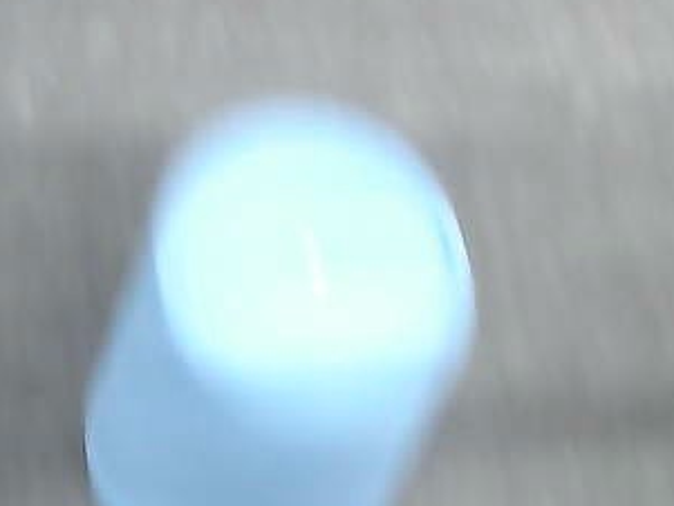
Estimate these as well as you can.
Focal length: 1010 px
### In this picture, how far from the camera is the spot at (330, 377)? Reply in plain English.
The spot at (330, 377) sits about 178 mm away.

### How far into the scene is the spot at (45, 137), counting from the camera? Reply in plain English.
Close to 312 mm.

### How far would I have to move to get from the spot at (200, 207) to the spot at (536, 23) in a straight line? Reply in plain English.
Around 219 mm.

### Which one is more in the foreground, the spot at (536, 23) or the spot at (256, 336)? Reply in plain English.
Pretty sure it's the spot at (256, 336).

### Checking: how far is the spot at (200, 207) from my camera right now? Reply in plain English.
Around 182 mm.

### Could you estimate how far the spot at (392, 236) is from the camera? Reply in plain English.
About 187 mm.

